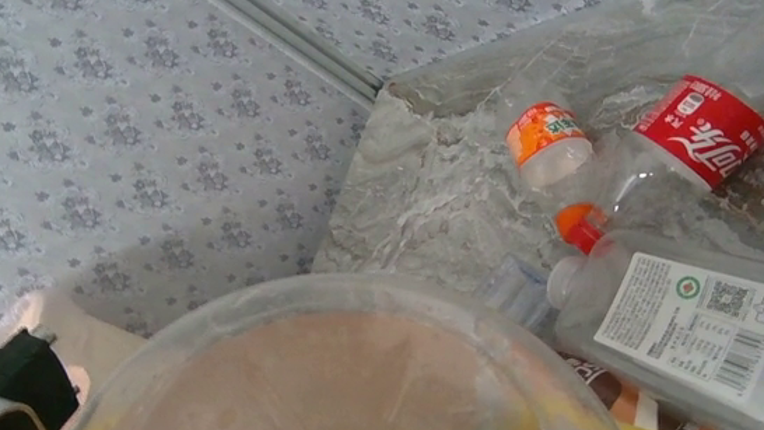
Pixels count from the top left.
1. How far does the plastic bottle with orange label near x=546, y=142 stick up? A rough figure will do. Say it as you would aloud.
six centimetres
